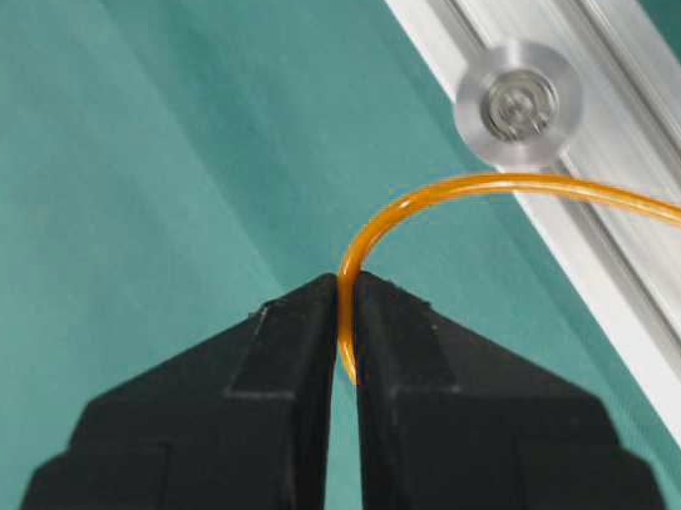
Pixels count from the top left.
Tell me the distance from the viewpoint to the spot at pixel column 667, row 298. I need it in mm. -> About 236 mm
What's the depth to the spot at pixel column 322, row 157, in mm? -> About 281 mm
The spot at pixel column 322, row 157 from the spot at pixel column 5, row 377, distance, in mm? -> About 159 mm
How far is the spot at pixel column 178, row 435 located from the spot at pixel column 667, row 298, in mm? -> About 195 mm
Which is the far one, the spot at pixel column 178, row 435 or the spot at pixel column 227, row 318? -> The spot at pixel column 227, row 318
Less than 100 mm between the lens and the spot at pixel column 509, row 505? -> Yes
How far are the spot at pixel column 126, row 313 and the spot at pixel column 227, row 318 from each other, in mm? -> About 41 mm
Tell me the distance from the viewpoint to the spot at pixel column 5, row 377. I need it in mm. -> About 326 mm
